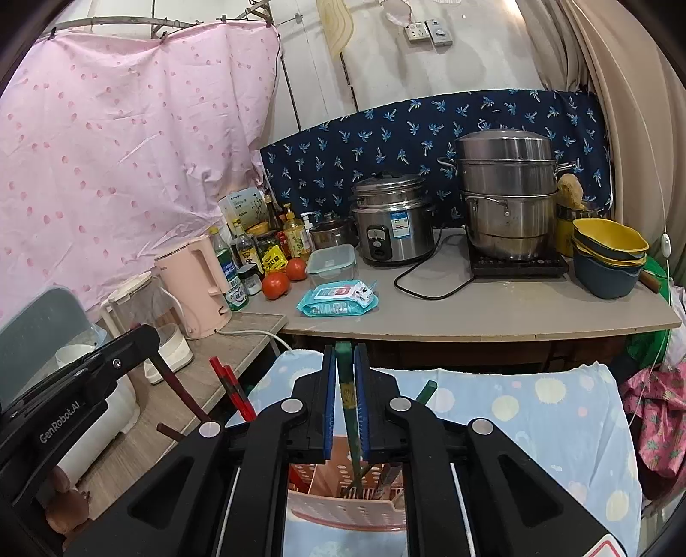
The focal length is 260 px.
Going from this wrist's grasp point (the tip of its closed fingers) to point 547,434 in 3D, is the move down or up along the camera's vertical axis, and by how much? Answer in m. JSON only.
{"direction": "down", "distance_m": 0.178}

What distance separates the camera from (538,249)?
0.549 metres

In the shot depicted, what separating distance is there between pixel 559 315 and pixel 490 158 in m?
0.380

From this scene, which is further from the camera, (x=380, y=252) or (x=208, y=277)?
(x=380, y=252)

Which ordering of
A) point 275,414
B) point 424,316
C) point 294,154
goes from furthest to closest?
point 294,154, point 424,316, point 275,414

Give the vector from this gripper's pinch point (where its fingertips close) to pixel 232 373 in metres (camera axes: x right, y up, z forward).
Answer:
(-0.111, -0.047, 0.106)

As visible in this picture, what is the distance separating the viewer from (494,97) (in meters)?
0.632

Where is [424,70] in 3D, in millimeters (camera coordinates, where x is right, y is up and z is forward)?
(314, 865, 754)

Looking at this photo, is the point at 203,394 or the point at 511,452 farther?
the point at 203,394

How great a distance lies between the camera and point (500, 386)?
1.203 feet

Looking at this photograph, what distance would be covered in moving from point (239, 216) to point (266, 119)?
1.653 feet

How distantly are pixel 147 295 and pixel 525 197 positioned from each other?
0.948m

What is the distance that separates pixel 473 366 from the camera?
0.537m

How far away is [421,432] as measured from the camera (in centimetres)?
6.4

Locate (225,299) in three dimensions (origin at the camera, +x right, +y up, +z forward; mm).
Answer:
(-363, -34, 751)

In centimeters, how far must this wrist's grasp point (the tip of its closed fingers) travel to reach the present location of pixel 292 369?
43.5

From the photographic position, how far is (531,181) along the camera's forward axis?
1.505 feet

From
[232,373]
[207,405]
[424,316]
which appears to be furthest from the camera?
[424,316]

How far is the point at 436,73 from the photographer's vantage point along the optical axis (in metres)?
0.744

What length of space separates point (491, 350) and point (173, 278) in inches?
30.03

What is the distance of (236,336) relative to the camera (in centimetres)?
60.2

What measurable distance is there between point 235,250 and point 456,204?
34.01 inches

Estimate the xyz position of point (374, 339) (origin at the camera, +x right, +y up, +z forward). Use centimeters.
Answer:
(6.3, -11.1, 55.7)

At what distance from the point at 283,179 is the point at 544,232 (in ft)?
3.451

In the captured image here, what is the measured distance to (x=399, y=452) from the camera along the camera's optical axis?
64mm

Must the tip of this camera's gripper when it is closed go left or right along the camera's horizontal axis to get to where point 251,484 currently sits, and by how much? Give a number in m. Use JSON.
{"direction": "left", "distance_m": 0.023}

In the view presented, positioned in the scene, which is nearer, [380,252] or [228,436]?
[228,436]
